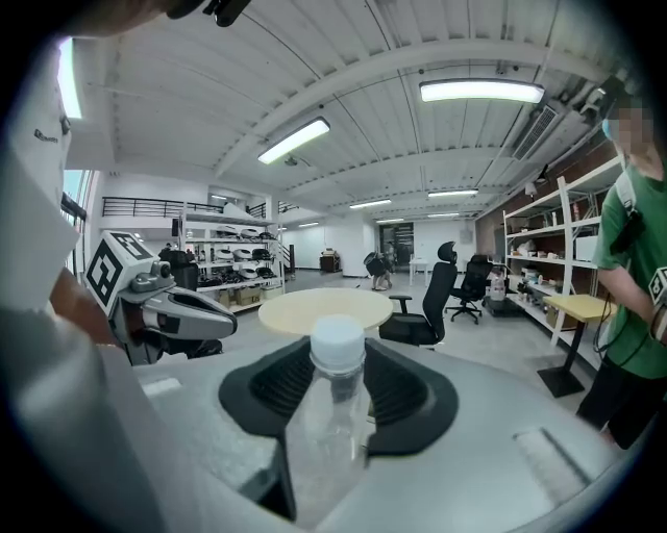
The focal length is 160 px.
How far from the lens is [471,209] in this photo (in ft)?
14.124

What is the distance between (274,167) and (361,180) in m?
1.902

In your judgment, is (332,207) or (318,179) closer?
(318,179)

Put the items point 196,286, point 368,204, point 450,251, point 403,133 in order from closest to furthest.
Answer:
1. point 450,251
2. point 196,286
3. point 403,133
4. point 368,204

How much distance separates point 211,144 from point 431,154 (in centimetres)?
345.9

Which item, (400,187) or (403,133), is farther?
(400,187)

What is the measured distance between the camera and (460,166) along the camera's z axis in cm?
235.5

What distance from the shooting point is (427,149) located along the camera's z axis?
2.060 m

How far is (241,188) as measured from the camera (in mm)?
2791

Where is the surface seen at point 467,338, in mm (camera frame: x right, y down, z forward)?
(1556, 910, 1502)

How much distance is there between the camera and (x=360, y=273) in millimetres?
5658

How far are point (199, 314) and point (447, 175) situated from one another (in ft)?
13.802

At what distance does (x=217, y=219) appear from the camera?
227.4 centimetres

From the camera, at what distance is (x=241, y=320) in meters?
2.312

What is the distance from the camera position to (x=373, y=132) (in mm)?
1816

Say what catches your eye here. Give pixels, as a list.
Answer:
- clear plastic bottle (329, 411)

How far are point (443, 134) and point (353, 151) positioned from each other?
141.7cm

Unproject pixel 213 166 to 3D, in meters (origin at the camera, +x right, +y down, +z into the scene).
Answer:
(-2.302, -1.795, 2.143)
